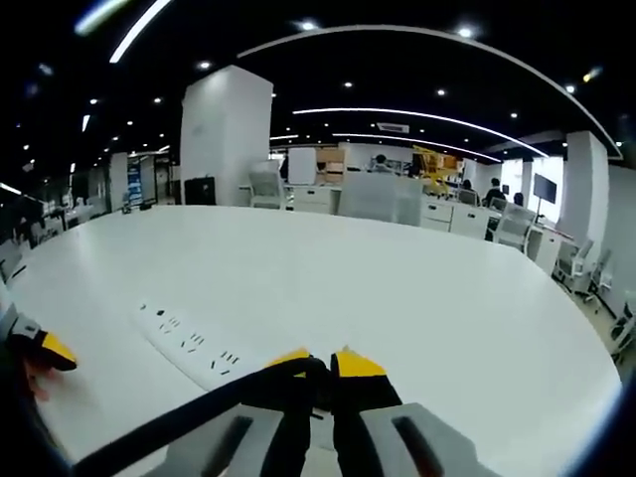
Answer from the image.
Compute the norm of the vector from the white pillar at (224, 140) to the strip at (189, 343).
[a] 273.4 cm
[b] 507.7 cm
[a] 273.4 cm
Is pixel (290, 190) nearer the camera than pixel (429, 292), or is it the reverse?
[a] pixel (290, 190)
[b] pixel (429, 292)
[b] pixel (429, 292)
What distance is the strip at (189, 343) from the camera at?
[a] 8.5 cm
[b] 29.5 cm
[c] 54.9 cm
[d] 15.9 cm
[d] 15.9 cm
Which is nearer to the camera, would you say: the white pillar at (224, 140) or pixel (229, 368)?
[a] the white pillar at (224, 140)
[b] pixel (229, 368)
[b] pixel (229, 368)
